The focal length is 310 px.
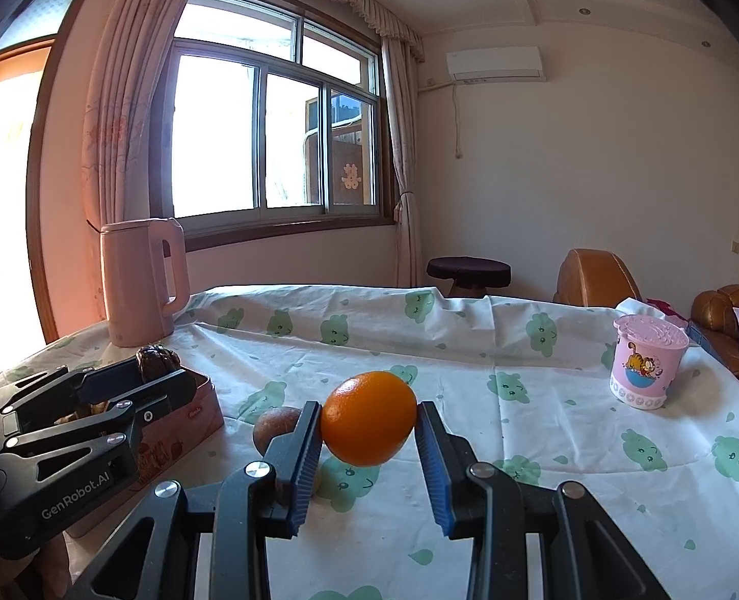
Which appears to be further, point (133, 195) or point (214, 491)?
point (133, 195)

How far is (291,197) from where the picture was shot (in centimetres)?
173.6

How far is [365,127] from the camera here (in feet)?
7.166

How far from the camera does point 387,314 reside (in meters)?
0.436

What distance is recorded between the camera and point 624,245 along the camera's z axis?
1.716m

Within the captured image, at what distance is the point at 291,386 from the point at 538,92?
8.766ft

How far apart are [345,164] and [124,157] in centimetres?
155.8

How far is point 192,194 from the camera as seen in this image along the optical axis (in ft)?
3.987

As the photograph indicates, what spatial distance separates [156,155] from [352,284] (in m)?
1.466

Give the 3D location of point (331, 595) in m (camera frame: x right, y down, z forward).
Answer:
(-0.020, 0.154, 0.108)

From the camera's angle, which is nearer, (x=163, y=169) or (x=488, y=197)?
(x=163, y=169)

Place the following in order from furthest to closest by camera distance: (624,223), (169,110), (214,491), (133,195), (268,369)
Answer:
(624,223) > (169,110) > (133,195) > (268,369) > (214,491)

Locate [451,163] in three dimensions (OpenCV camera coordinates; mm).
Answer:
(671, -1139, 2361)

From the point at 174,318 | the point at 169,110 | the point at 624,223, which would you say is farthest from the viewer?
the point at 624,223

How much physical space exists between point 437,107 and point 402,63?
496 mm

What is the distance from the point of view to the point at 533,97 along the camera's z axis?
1.820 metres

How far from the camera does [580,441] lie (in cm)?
20.9

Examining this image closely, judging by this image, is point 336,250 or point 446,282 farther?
point 446,282

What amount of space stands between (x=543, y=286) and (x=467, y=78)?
1.809 meters

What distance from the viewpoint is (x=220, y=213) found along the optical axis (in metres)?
1.312

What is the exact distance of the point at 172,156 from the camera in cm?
103.6

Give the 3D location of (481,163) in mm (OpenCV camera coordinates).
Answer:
(890, -1105, 2225)

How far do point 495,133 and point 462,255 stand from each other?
1.068 metres
